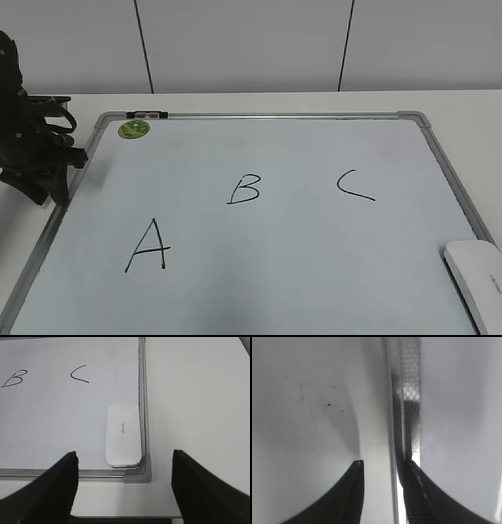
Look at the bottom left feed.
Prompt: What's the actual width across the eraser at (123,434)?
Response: Roughly 0.063 metres

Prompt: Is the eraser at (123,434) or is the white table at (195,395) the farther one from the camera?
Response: The white table

